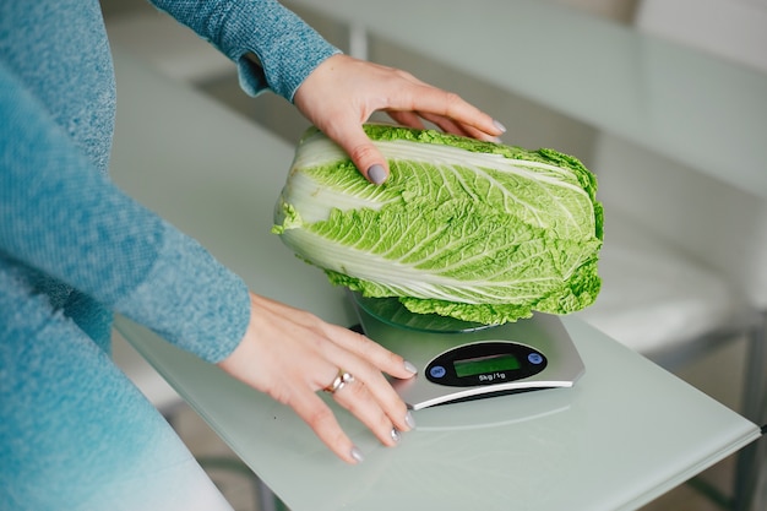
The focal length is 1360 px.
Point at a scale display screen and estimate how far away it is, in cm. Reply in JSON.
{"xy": [485, 364], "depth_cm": 105.6}
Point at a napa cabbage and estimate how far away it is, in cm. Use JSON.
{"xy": [449, 224], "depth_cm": 102.1}
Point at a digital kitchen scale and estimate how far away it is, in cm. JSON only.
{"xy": [471, 352], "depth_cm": 106.3}
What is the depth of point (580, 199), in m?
1.037
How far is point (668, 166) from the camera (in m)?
1.328
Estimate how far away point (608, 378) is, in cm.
107.4
